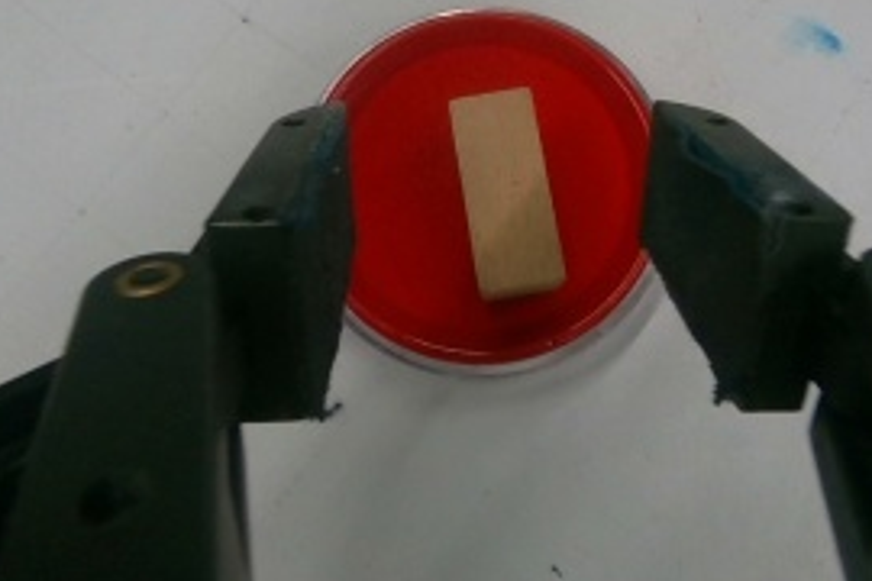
| the tan block estimated length | 1.4 inches |
| required jaw opening for the tan block | 0.6 inches |
| the tan block depth from viewpoint | 4.8 inches |
